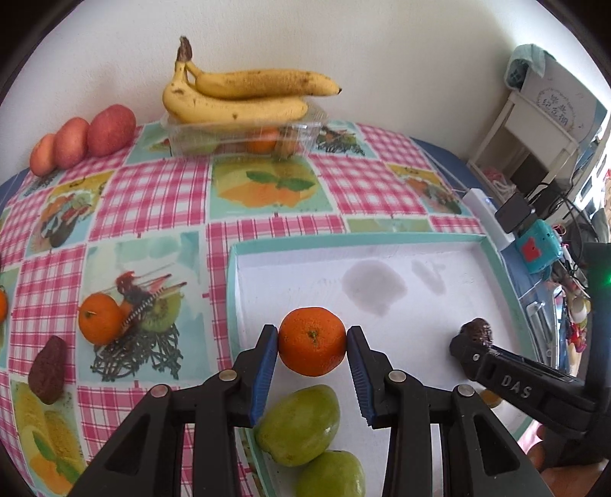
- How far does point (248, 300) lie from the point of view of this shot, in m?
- Approx. 0.157 meters.
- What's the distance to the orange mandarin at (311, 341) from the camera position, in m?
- Approx. 0.112 meters.
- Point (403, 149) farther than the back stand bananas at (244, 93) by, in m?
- Approx. 0.158 meters.
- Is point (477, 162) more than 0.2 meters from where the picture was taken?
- Yes.
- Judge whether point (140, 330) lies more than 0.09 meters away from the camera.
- Yes.
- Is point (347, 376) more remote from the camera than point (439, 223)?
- No.
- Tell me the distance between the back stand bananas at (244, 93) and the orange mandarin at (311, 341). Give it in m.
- Approx. 0.263 meters.
